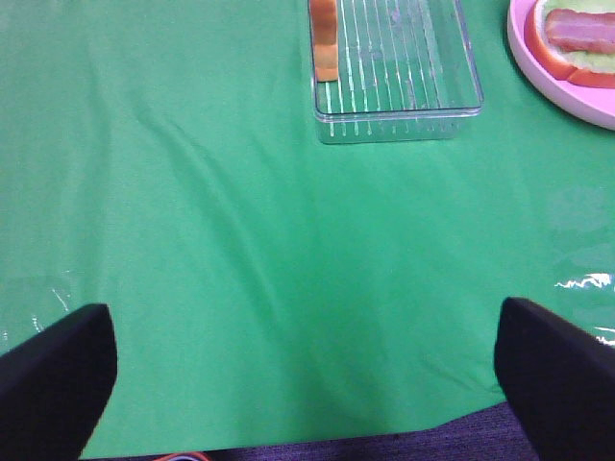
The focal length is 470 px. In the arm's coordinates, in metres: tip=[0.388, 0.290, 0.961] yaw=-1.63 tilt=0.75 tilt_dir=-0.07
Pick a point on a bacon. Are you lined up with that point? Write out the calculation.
Bacon: at (573, 31)
Where the gripper would land if lowered straight down: (291, 378)
Offset right in the image ≈ 0.241 m
Offset up in the image ≈ 0.293 m
Image right, in the arm's axes = (cos(yaw), sin(yaw)) = (cos(-1.63), sin(-1.63)) = (-0.059, -0.998)
Image up, in the arm's axes = (-sin(yaw), cos(yaw)) = (0.998, -0.059)
Move = offset right · image right + offset up · image up = 0.241 · (-0.059, -0.998) + 0.293 · (0.998, -0.059) = (0.278, -0.258) m
New position = tip + move = (0.388, 0.290) + (0.278, -0.258) = (0.666, 0.032) m
Length of the move = √(0.278² + (-0.258)²) = 0.379 m
Lined up (within 0.02 m)? 0.379 ≥ 0.02, so no
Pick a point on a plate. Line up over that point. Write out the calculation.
Plate: at (592, 105)
Where the gripper would land if lowered straight down: (291, 378)
Offset right in the image ≈ 0.239 m
Offset up in the image ≈ 0.214 m
Image right, in the arm's axes = (cos(yaw), sin(yaw)) = (cos(-1.63), sin(-1.63)) = (-0.059, -0.998)
Image up, in the arm's axes = (-sin(yaw), cos(yaw)) = (0.998, -0.059)
Move = offset right · image right + offset up · image up = 0.239 · (-0.059, -0.998) + 0.214 · (0.998, -0.059) = (0.199, -0.251) m
New position = tip + move = (0.388, 0.290) + (0.199, -0.251) = (0.587, 0.039) m
Length of the move = √(0.199² + (-0.251)²) = 0.320 m
Lined up already (within 0.02 m)? 0.320 ≥ 0.02, so no
